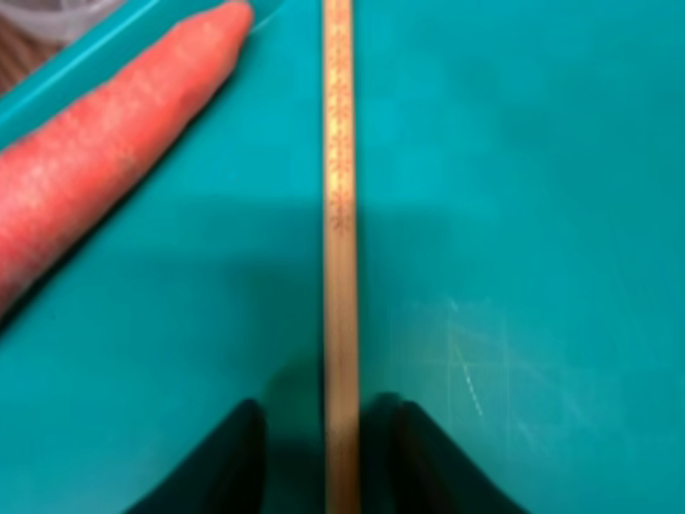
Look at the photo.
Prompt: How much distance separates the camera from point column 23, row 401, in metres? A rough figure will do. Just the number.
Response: 0.10

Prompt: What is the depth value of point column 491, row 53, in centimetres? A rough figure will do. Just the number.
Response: 12

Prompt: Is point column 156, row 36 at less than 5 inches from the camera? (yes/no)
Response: yes

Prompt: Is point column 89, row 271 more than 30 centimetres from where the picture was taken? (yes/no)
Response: no

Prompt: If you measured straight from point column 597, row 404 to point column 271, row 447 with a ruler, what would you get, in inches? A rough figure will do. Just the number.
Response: 3

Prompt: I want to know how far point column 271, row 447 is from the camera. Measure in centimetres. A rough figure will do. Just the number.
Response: 10

